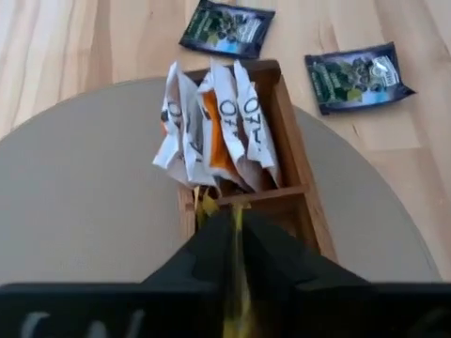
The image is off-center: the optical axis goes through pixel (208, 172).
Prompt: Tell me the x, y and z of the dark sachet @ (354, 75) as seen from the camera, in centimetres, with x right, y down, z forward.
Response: 12.2, -8.0, 25.2

